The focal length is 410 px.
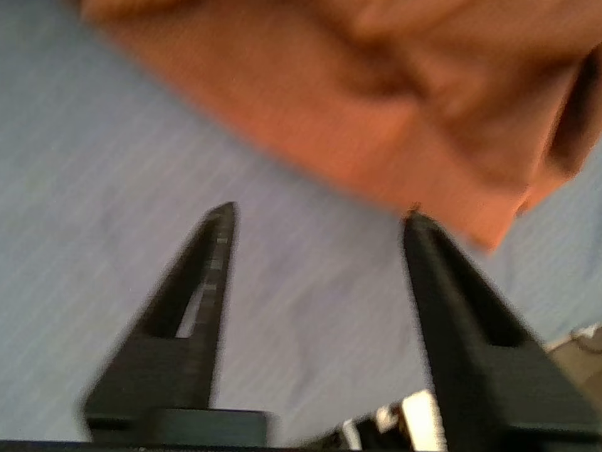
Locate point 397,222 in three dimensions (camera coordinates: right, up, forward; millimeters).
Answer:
(53, 2, 229)

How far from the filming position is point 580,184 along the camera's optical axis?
10.72 inches

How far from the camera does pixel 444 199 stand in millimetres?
187

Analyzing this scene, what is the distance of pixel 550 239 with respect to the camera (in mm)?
270

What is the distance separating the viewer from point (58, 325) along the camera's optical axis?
166 millimetres

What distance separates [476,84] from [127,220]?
163mm

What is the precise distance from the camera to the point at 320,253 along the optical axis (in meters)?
0.213

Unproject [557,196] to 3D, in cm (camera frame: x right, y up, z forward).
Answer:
(16.4, 1.9, 26.6)

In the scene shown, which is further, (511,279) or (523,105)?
(511,279)

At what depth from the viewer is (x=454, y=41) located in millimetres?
174

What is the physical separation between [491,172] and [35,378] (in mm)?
218

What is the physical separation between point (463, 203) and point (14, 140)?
184 mm

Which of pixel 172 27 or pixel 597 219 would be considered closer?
pixel 172 27

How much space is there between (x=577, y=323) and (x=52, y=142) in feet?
1.133

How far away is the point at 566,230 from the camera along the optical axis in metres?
0.274

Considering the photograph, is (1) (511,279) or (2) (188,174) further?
(1) (511,279)

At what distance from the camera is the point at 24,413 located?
0.551ft

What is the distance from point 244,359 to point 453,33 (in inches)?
6.97

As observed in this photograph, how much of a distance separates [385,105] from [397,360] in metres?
0.150

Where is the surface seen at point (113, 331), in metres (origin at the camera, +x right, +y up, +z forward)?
(-0.082, -0.046, 0.175)

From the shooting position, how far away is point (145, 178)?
17.0 cm
